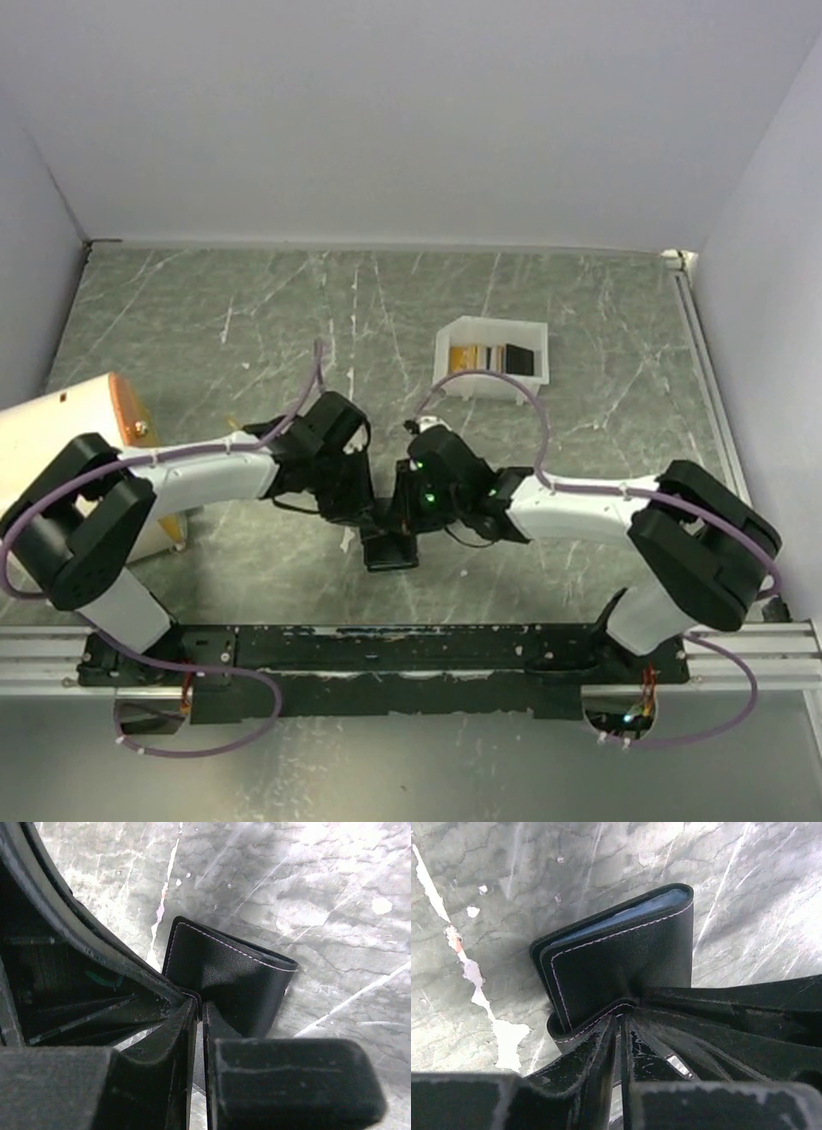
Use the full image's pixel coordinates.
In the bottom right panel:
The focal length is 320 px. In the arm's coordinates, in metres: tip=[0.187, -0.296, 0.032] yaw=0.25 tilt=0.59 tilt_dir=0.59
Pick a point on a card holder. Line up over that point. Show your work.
Card holder: at (623, 955)
Where the gripper would land: (606, 990)
Offset right in the image ≈ -0.001 m
Offset up in the image ≈ 0.034 m
Image right, in the arm's axes = (cos(yaw), sin(yaw)) = (cos(0.25), sin(0.25)) = (0.969, 0.247)
Image up, in the arm's axes = (-sin(yaw), cos(yaw)) = (-0.247, 0.969)
Move = offset right × image right + offset up × image up = -0.001 × (0.969, 0.247) + 0.034 × (-0.247, 0.969) = (-0.009, 0.033) m
New position = tip + move = (0.187, -0.296) + (-0.009, 0.033) = (0.178, -0.263) m
Length of the move = √((-0.009)² + 0.033²) = 0.034 m
Lined up already (within 0.02 m)? 0.034 ≥ 0.02, so no
